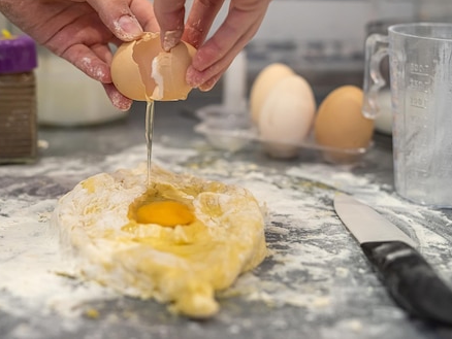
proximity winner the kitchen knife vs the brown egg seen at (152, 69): The kitchen knife.
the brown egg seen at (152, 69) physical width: 5 cm.
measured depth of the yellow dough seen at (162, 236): 71 cm.
